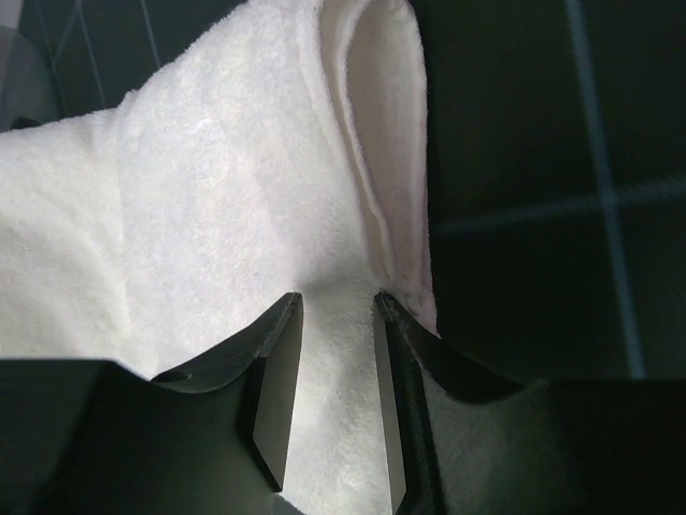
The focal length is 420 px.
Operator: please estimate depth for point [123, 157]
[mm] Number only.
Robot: 219
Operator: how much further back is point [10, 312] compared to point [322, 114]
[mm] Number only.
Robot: 126
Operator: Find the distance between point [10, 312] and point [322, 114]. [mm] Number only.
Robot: 248
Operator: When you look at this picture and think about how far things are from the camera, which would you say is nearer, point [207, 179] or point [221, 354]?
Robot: point [221, 354]
